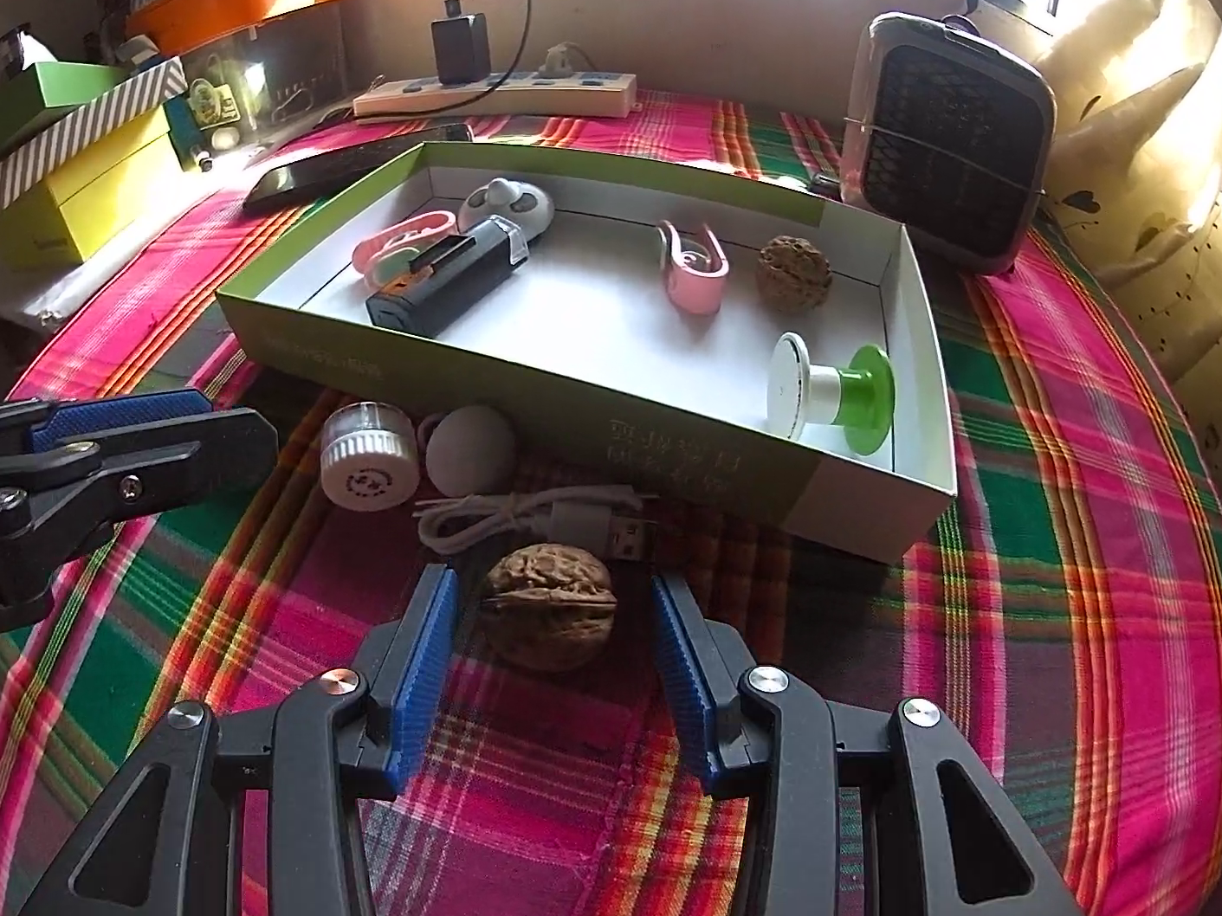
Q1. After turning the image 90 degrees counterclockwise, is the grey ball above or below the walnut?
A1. below

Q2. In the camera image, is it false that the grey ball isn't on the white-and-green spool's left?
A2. yes

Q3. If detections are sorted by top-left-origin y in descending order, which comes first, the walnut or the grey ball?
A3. the grey ball

